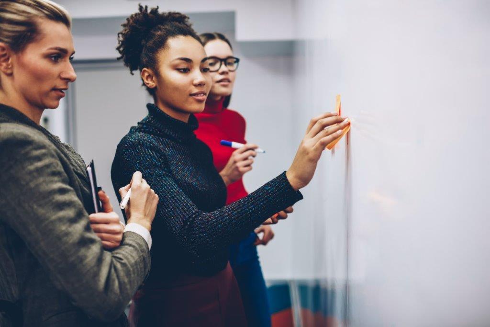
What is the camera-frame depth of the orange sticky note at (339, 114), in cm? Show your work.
Opposite edges: (340, 94), (329, 150)
Actual span across the line of sight ≈ 14.4 cm
Span in pixels = √((340 - 329)² + (150 - 94)²) = 57 px
Focal length ≈ 450 px
Depth = focal length × actual span / span in pixels = 450 × 14.4 / 57 = 113.7 cm
